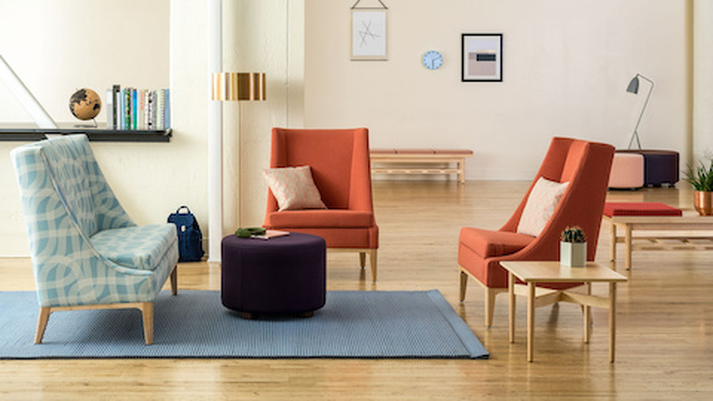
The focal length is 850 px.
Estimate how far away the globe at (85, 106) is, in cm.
623.4
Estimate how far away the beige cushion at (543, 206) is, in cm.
462.5
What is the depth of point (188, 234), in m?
6.137
